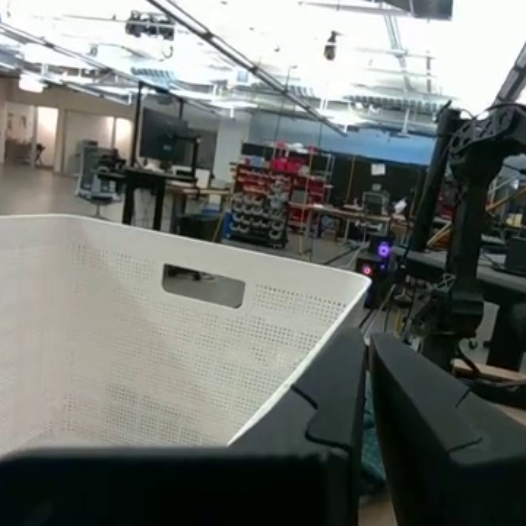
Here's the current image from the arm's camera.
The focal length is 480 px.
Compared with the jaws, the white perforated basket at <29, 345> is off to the left.
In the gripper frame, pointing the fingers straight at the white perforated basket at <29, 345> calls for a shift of 10.3 in left and 5.6 in down.
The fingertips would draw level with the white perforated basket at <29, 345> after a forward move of 10.0 in.
